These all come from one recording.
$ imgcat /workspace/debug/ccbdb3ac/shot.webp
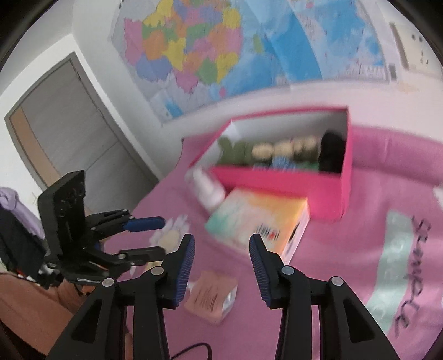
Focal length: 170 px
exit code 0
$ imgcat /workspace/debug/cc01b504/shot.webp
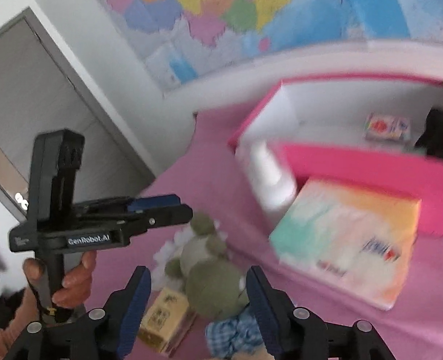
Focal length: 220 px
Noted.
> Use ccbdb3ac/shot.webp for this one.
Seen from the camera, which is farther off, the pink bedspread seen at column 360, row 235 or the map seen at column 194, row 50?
the map
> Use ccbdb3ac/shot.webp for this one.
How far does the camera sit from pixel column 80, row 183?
approx. 154 millimeters
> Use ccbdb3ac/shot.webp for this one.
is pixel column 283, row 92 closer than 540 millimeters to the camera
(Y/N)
Y
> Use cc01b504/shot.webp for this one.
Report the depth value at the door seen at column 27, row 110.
approx. 951 millimeters
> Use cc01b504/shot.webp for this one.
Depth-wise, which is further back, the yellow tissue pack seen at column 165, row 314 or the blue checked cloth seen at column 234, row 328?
the yellow tissue pack
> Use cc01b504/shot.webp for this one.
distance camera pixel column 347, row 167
approx. 183 millimeters
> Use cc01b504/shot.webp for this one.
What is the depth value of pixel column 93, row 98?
approx. 1213 millimeters
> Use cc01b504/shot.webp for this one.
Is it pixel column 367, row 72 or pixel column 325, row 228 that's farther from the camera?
pixel column 367, row 72
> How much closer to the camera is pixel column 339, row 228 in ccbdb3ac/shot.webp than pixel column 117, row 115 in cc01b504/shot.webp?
1137 millimeters
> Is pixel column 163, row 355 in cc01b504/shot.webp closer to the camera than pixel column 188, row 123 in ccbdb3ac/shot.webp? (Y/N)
Y
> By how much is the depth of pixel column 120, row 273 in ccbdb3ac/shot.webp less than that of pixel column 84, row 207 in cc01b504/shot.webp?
65 millimeters
